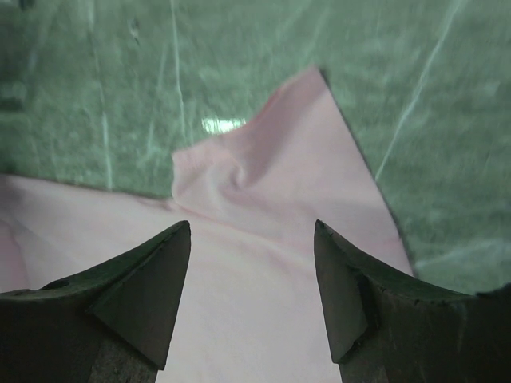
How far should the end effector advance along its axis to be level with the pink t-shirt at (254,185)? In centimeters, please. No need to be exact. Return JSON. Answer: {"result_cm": 8}
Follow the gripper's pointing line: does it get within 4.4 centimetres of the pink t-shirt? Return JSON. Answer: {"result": false}
